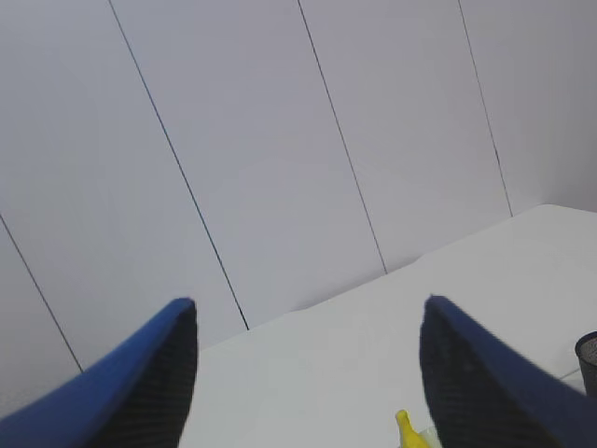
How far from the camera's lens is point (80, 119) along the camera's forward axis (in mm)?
1015

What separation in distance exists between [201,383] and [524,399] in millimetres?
1055

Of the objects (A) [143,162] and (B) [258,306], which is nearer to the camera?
(A) [143,162]

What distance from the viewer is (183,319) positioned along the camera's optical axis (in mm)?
107

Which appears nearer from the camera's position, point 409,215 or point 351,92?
point 351,92

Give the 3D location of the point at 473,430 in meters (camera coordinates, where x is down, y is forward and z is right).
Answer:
(0.041, 0.087, 0.033)

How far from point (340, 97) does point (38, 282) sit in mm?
829

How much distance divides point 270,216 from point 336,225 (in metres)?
0.177

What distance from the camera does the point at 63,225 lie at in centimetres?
104.6

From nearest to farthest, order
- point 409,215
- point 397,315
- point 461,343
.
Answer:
1. point 461,343
2. point 397,315
3. point 409,215

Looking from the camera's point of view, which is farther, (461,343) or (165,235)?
(165,235)

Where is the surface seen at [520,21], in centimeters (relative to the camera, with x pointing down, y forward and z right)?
(-48.9, 120.9, 57.5)

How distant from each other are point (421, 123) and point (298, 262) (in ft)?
1.582

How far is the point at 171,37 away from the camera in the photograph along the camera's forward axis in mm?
1026

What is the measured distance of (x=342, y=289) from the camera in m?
1.241

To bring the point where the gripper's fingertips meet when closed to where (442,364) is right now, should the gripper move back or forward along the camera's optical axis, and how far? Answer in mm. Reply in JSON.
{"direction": "back", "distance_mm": 18}

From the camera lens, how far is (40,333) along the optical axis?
3.536ft

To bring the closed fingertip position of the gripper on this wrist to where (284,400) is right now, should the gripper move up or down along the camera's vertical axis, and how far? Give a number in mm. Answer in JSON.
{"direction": "down", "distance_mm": 326}

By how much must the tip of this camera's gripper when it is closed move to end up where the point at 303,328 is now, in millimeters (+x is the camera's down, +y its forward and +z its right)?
(254, 988, 7)

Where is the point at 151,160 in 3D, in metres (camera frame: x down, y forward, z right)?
(-0.114, 1.062, -0.341)

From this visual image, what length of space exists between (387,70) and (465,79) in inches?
8.67

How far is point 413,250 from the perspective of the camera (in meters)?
1.270

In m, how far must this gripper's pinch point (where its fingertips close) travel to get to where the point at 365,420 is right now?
0.705

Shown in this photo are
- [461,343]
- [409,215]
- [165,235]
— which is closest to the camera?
[461,343]

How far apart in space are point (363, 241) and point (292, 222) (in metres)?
0.204

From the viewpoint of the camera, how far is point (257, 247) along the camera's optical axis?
3.825ft

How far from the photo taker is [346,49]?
1.118 meters
